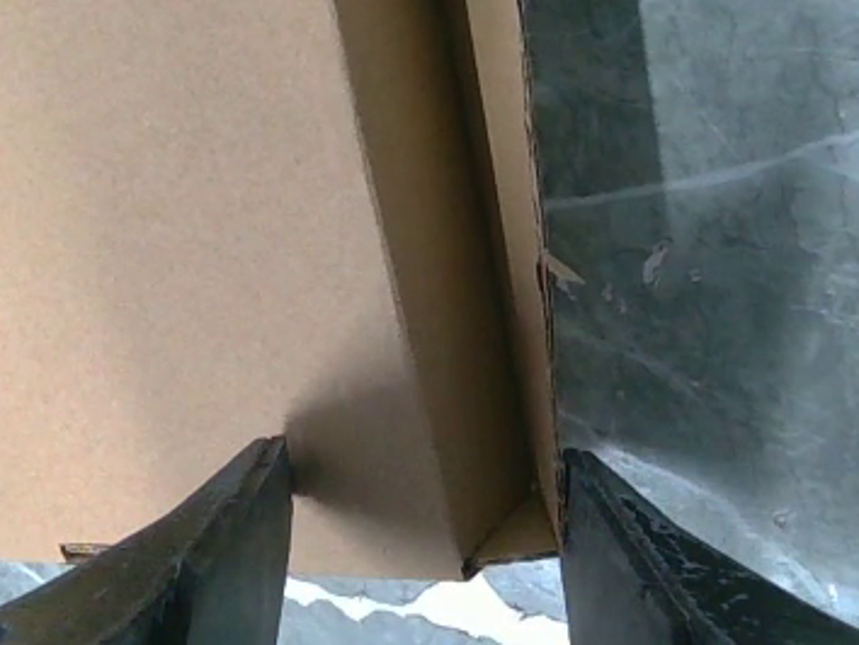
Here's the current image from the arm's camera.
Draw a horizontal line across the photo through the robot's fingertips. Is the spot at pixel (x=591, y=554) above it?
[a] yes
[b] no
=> b
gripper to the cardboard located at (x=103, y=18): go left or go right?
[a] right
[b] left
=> b
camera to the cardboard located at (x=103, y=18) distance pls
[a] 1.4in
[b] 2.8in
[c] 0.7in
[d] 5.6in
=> d
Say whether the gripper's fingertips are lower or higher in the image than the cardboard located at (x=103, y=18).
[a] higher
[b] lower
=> b
